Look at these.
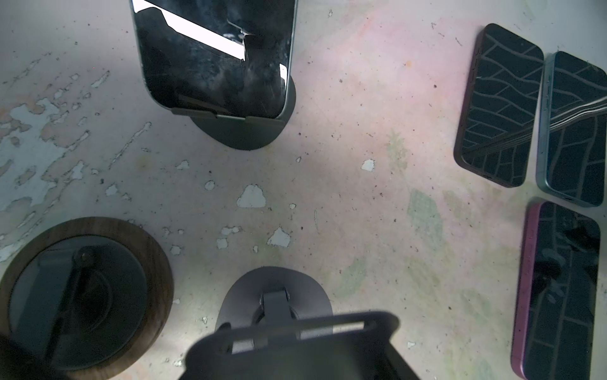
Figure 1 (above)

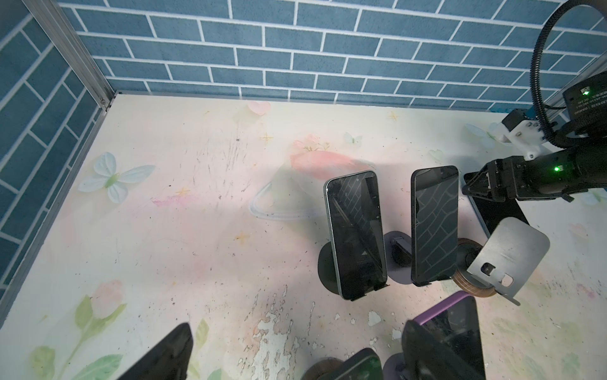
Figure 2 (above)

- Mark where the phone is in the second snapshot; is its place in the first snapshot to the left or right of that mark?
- Right.
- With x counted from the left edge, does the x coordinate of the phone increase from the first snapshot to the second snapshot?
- No.
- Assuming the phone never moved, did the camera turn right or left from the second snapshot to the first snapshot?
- Left.
